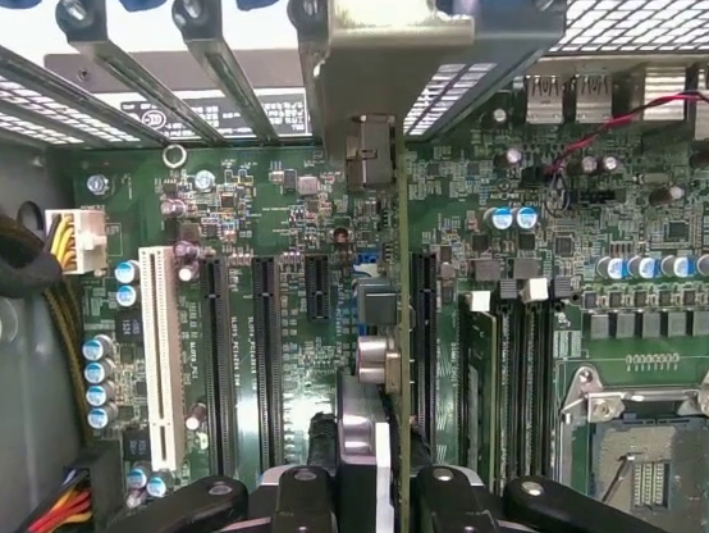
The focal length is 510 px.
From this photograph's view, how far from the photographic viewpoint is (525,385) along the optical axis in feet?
0.671

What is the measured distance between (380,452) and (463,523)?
0.028 metres

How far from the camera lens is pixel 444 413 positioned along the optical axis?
20.5 centimetres

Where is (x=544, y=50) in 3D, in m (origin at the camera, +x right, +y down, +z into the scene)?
(0.036, -0.041, 0.098)

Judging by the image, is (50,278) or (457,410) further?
(457,410)

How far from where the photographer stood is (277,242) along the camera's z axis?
19.8 centimetres

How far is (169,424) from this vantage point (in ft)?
0.615

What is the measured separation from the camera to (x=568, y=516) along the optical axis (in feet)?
0.295

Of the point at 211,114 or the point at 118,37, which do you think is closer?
the point at 118,37

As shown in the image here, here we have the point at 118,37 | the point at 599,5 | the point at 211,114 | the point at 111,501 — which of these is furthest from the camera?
the point at 111,501

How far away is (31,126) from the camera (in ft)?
0.483

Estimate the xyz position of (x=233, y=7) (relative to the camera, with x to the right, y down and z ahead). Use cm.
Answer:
(-2.1, -4.5, 8.6)

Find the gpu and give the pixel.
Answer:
[397, 346]

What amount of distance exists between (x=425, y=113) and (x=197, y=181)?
0.093 meters

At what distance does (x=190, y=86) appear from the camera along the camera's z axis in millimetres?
120

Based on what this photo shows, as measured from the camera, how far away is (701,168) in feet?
0.664

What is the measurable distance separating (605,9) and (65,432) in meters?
0.228

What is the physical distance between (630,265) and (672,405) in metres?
0.062
